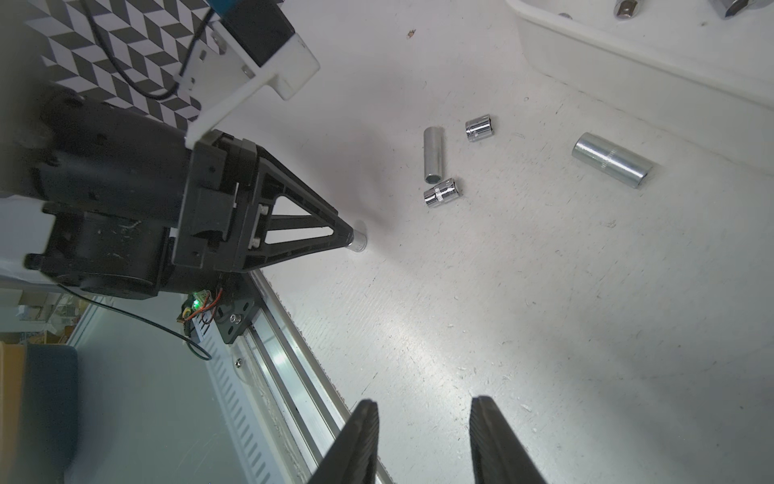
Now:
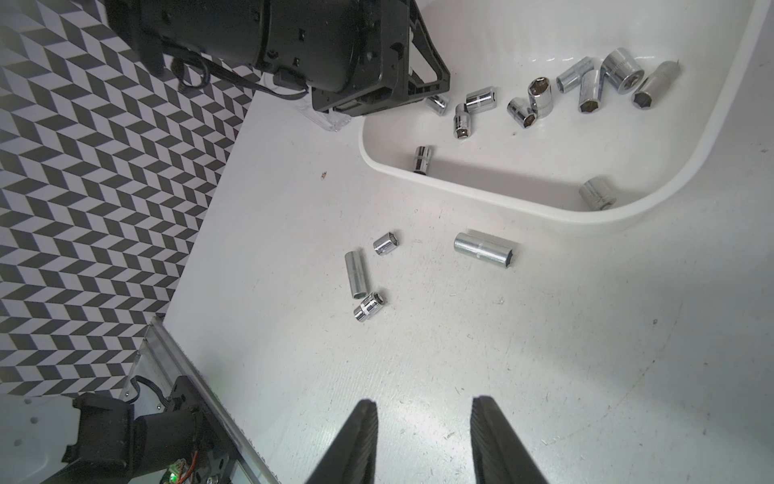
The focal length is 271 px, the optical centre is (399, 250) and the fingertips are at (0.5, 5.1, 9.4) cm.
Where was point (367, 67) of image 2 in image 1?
out of view
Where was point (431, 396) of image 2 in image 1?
[494, 301]
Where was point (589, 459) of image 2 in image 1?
[670, 404]
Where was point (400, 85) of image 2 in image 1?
out of view
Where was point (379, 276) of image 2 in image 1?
[459, 164]
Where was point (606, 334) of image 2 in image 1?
[742, 290]
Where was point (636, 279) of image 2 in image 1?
out of view
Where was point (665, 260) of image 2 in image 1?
out of view
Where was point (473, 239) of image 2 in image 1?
[603, 144]
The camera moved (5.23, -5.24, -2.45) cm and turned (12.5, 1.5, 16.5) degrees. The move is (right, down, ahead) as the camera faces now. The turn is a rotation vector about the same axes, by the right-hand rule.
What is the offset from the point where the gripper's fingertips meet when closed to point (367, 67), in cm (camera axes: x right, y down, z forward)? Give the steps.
Match in image 1: out of view, so can't triangulate
Depth by eye ≈ 17.7 cm
Right of the camera ≈ -2.1 cm
Down from the camera ≈ -11.1 cm
Offset = (right, down, depth) − fingertips = (-2.1, -11.1, 17.7) − (0.5, 5.1, 9.4) = (-2.6, -16.2, 8.3) cm
Between the fingers? no
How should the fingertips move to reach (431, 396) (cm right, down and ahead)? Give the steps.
Match in image 1: (494, 301)
Lens distortion: small
Corrected for the turn = (494, 301) rotated by (-12.5, -1.5, -16.5) degrees = (511, 334)
Parallax in x = 511 − 431 = 80 px
Pixels from centre = 511 − 399 = 112 px
Depth = (focal length × move right − pixels from centre × move ahead) ÷ parallax = (271 × 5.23 − 112 × (-2.45)) ÷ 80 = (1417.33 − (-274.4)) ÷ 80 = 1691.73 ÷ 80 = 21.1 cm
Right of the camera ≈ 2.5 cm
Down from the camera ≈ 10.6 cm
Offset = (right, down, depth) − fingertips = (2.5, 10.6, 21.1) − (0.5, 5.1, 9.4) = (2.0, 5.5, 11.7) cm
Between the fingers? no
